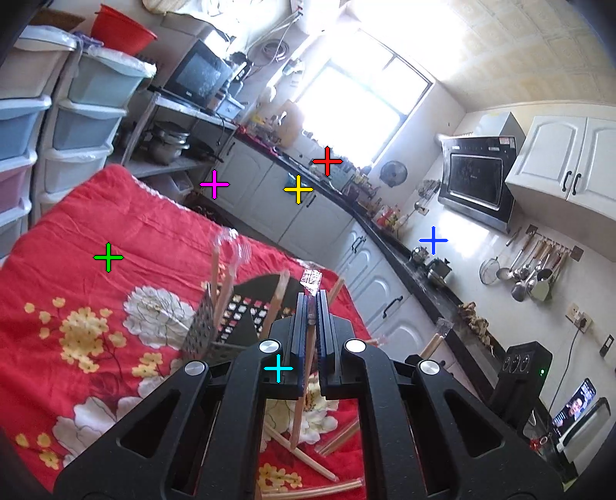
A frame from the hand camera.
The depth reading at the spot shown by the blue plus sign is 1.74m.
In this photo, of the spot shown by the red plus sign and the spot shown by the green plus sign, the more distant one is the spot shown by the red plus sign.
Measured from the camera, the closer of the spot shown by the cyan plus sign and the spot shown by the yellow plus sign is the spot shown by the cyan plus sign.
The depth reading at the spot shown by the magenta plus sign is 1.88m.
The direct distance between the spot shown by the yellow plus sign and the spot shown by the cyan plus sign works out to 1.82m.
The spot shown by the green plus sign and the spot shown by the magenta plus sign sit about 1.77m from each other.
